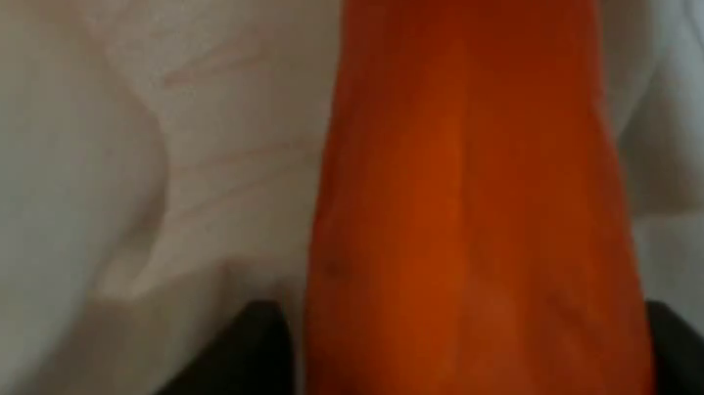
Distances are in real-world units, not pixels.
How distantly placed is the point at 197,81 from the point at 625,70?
6.6 cm

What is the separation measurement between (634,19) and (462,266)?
0.184 feet

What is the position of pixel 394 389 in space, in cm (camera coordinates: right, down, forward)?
(0.4, 1.7, 8.1)

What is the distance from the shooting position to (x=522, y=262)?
0.081 m

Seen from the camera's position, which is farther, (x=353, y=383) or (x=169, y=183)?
(x=169, y=183)

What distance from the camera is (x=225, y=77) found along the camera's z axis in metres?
0.141

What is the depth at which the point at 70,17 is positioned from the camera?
14.9 cm

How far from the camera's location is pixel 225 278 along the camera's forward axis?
14.6cm

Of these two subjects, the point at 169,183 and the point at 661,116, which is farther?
the point at 169,183

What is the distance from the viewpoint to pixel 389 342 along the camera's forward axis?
82 millimetres

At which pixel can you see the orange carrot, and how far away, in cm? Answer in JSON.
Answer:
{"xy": [471, 180], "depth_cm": 8.3}

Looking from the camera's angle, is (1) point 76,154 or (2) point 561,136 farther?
(1) point 76,154

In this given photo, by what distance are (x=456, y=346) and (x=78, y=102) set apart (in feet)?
0.305

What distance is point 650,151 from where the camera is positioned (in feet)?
0.402

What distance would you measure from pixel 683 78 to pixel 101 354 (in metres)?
0.103

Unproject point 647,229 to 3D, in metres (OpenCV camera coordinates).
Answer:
(0.042, 0.005, 0.123)

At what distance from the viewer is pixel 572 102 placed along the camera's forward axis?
0.291 ft

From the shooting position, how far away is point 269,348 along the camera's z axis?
10.6 cm
